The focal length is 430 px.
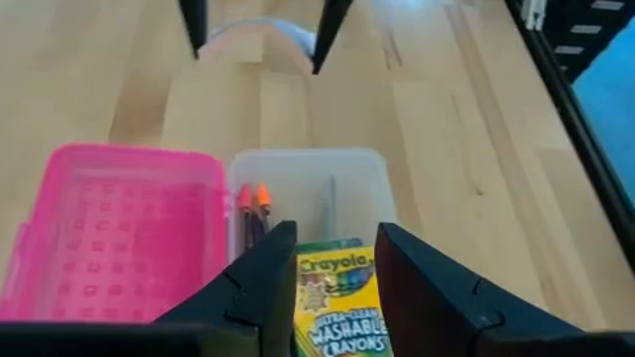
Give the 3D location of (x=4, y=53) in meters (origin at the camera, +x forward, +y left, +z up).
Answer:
(0.423, 0.326, 0.130)

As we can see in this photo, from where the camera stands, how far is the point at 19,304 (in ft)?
0.894

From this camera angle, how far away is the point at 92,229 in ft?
1.082

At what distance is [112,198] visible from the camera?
0.346m

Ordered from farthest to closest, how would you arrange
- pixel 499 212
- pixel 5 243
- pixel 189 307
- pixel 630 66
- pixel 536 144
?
pixel 630 66 → pixel 536 144 → pixel 499 212 → pixel 5 243 → pixel 189 307

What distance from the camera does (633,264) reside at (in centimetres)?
39.4

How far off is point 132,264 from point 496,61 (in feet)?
1.502

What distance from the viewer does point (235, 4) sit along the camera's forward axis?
0.510 meters

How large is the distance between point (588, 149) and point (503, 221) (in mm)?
145

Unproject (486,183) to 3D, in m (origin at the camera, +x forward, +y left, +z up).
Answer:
(0.419, -0.163, -0.005)

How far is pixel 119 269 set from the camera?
0.319 meters

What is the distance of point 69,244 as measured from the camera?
31.9 centimetres

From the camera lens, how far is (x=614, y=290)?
37.8 centimetres

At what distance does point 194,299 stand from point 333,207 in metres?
0.311

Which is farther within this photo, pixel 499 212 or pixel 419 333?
pixel 499 212

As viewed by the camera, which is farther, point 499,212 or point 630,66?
point 630,66

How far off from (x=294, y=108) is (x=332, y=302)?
0.701ft
